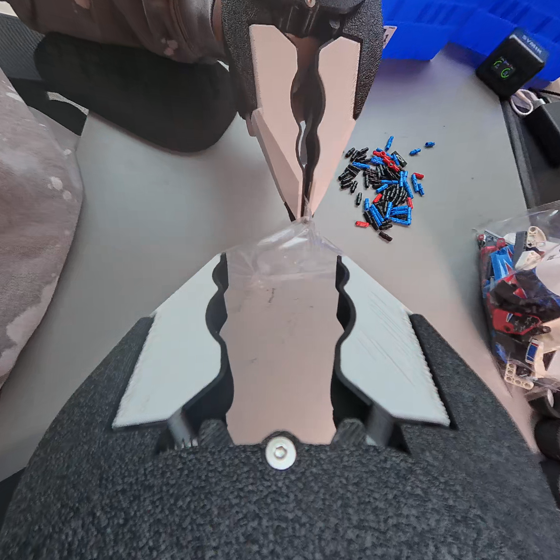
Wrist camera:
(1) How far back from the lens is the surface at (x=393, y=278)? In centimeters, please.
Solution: The depth is 30.0 centimeters.
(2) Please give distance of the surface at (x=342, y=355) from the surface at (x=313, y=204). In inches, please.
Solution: 4.2 inches or so.
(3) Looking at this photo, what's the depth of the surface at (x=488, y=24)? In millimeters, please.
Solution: About 430 millimeters from the camera.
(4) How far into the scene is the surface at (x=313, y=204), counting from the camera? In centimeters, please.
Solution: Maybe 16.0 centimeters.
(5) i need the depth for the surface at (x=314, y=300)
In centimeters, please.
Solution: The surface at (x=314, y=300) sits about 26.8 centimeters away.
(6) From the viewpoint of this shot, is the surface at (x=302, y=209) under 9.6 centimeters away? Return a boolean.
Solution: False
